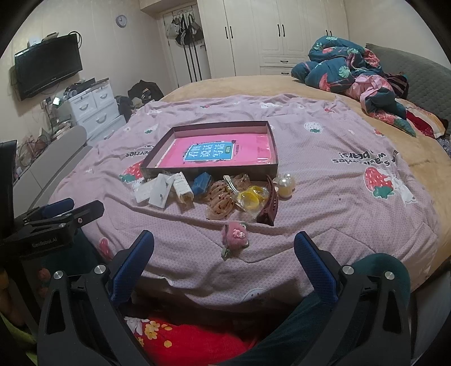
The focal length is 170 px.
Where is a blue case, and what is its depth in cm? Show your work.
Location: (201, 182)
Edges: (195, 196), (207, 172)
Size in pixels = sqrt((207 - 195)**2 + (196 - 172)**2) = 27 px
True size ~ 5.0 cm
Depth = focal length * true size / size in pixels = 170 * 5.0 / 27 = 31.5 cm
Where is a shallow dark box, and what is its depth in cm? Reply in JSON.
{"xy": [210, 170], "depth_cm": 33.5}
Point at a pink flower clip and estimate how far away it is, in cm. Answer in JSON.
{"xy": [235, 234], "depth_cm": 22.5}
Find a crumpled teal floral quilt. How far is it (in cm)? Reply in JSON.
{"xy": [347, 67], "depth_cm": 73.2}
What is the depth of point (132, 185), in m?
0.371
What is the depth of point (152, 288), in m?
0.254
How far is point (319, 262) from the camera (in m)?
0.076
